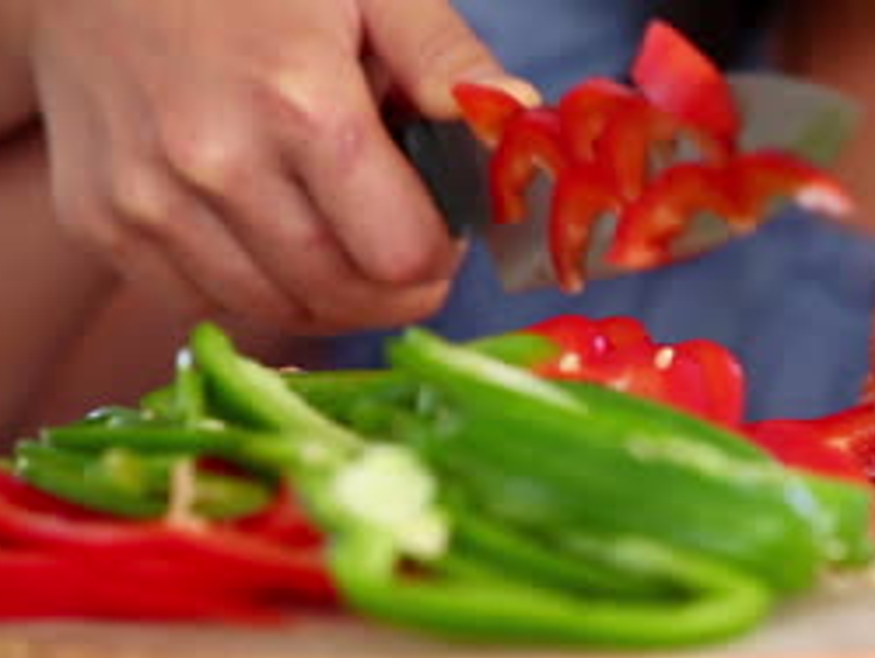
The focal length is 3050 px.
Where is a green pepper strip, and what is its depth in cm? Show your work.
Position in the image: (547, 607)
Edge pixels: (337, 582), (761, 614)
Apparent span = √((761 − 337)² + (614 − 582)²) = 425 px
True span ≈ 10.8 cm
Depth = focal length × true span / apparent span = 3050 × 10.8 / 425 = 77.5 cm
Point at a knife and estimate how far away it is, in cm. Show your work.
Position in the image: (530, 236)
Edge pixels: (442, 211), (859, 120)
Apparent span = √((859 − 442)² + (211 − 120)²) = 427 px
True span ≈ 14.7 cm
Depth = focal length × true span / apparent span = 3050 × 14.7 / 427 = 105.0 cm
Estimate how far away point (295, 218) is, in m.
1.093
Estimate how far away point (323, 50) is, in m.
1.058
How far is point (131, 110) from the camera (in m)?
1.095
